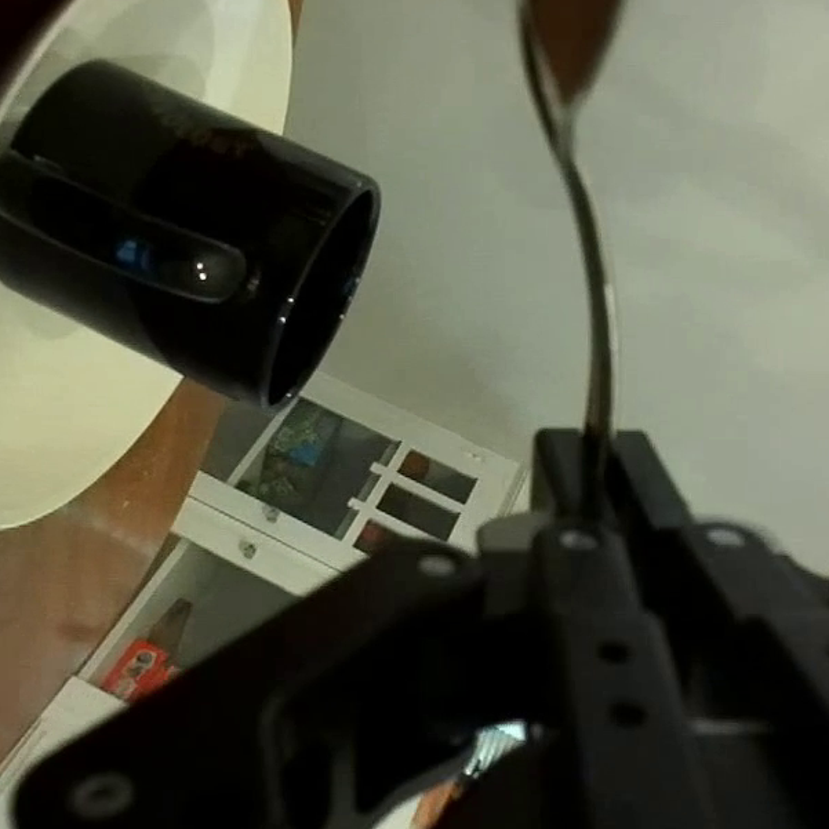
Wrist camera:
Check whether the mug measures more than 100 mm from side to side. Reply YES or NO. NO
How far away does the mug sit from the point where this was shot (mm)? approx. 264 mm
